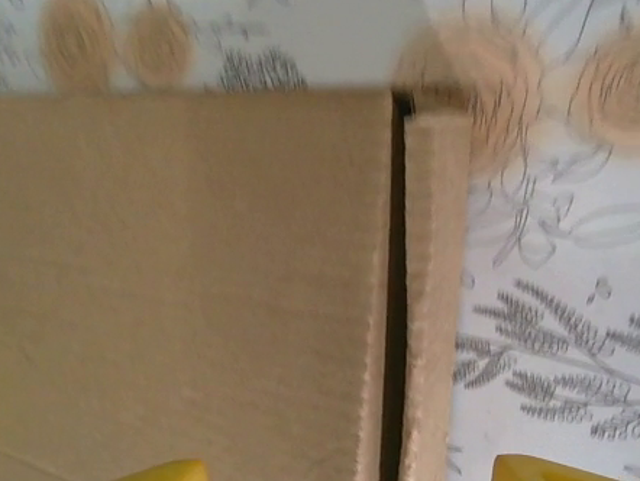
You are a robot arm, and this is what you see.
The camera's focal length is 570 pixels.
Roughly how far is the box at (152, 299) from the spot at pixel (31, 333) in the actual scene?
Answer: Roughly 0.05 metres.
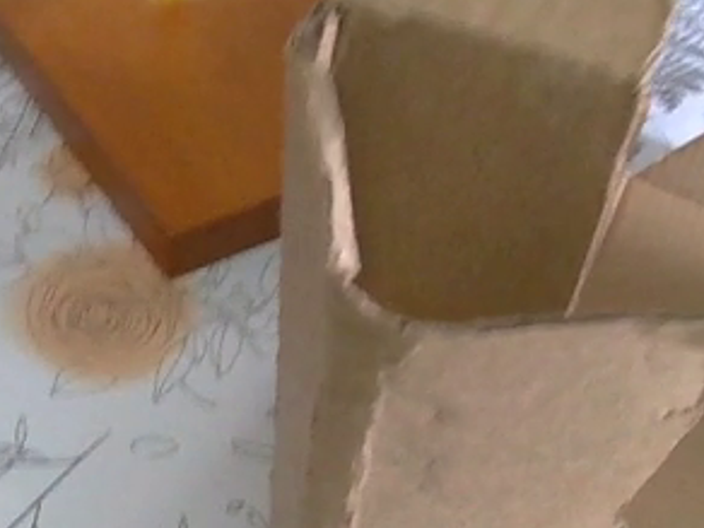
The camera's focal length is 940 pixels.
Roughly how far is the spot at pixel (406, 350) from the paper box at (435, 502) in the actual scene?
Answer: Roughly 0.03 metres.
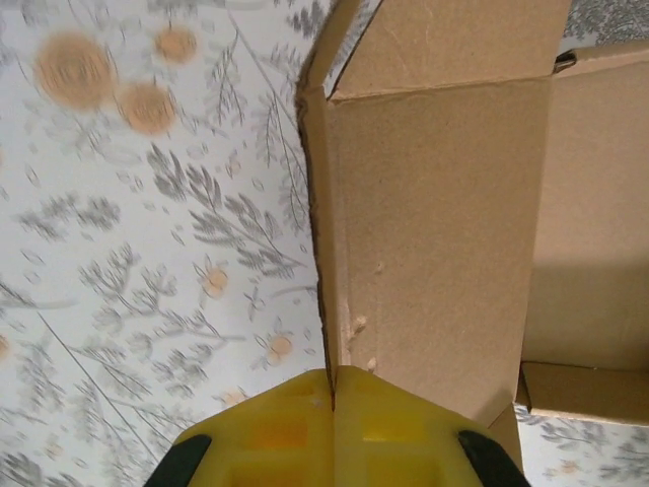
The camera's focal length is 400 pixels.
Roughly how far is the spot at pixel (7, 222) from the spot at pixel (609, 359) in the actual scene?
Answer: Roughly 0.38 metres.
